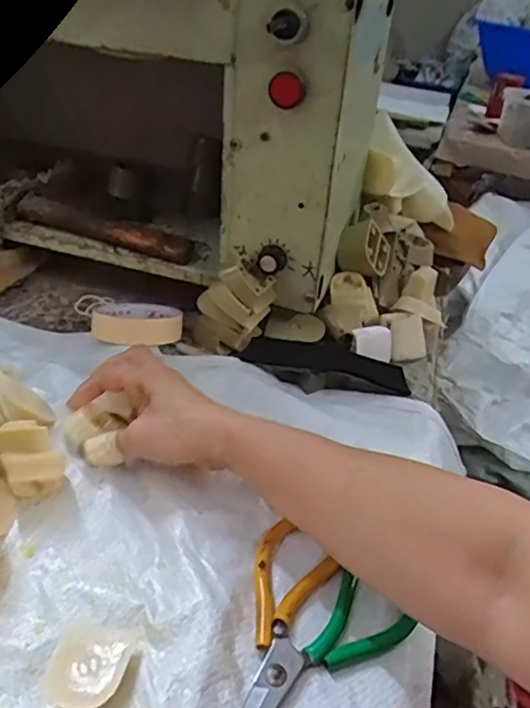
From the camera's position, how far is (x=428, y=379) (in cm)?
58.7

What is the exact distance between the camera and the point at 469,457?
0.897 meters

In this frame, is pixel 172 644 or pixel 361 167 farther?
pixel 361 167

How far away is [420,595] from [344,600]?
0.209ft

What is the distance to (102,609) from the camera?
355mm

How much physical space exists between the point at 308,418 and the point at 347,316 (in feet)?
0.465

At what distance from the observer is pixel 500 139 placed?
52.07 inches

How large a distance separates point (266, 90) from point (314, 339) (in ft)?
0.763

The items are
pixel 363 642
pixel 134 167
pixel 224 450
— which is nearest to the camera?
pixel 363 642

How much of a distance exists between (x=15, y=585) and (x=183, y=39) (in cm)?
42.4

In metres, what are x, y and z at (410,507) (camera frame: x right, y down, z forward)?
(0.076, 0.080, 0.321)

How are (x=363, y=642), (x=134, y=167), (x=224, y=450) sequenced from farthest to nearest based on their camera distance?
(x=134, y=167)
(x=224, y=450)
(x=363, y=642)

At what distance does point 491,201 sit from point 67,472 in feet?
3.694

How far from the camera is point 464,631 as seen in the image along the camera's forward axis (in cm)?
30.3

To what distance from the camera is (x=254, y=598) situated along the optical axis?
0.372 m

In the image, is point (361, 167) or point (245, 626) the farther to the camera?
point (361, 167)

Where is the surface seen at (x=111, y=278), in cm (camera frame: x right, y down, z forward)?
(-17.0, -8.3, 67.0)

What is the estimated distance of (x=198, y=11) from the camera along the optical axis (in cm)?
47.8

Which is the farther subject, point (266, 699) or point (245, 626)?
point (245, 626)

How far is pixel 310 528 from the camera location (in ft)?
1.193

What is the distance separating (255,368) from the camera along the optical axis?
537 mm

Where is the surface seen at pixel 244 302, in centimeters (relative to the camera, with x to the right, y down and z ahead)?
(-1.9, -4.8, 55.4)

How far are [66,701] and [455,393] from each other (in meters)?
0.700
